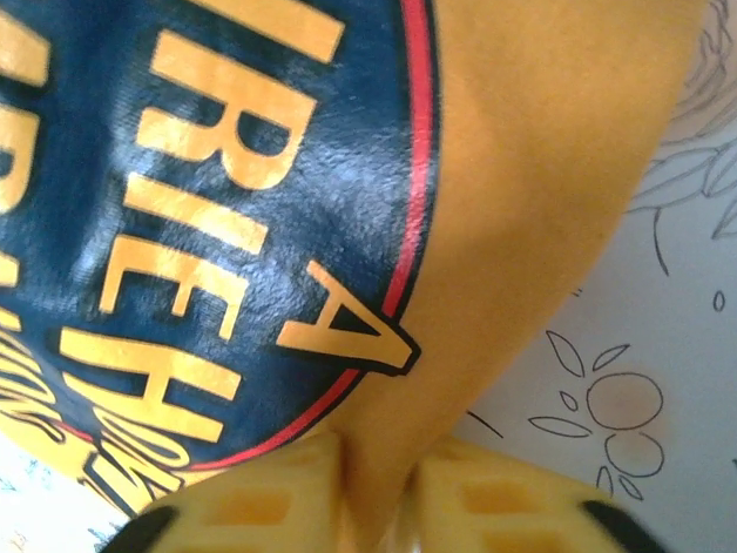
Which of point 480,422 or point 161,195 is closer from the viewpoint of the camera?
point 161,195

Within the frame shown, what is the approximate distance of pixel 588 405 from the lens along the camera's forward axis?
8.6cm

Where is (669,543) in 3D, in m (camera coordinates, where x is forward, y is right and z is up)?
(0.082, 0.055, -0.049)

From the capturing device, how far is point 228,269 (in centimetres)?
7.5

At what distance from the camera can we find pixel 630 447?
0.276ft

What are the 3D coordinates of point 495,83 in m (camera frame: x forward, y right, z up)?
(0.063, 0.018, 0.026)

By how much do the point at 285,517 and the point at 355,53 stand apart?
0.208ft

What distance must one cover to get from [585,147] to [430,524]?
58mm

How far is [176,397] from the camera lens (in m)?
0.09

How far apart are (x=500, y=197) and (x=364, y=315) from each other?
0.03 meters

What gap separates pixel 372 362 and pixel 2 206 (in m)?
0.07

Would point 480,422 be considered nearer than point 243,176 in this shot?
No

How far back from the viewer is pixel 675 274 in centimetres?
8.0

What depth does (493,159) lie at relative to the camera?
0.07 metres

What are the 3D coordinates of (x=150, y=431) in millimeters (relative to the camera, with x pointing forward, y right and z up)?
(92, -44, -31)

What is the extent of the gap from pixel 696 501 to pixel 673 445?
0.01m

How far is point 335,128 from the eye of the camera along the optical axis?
0.07 meters

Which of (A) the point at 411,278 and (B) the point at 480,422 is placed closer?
(A) the point at 411,278

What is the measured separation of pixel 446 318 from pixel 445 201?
19 millimetres

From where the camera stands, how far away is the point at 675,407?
3.19 inches

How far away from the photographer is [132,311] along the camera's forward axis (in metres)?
0.08
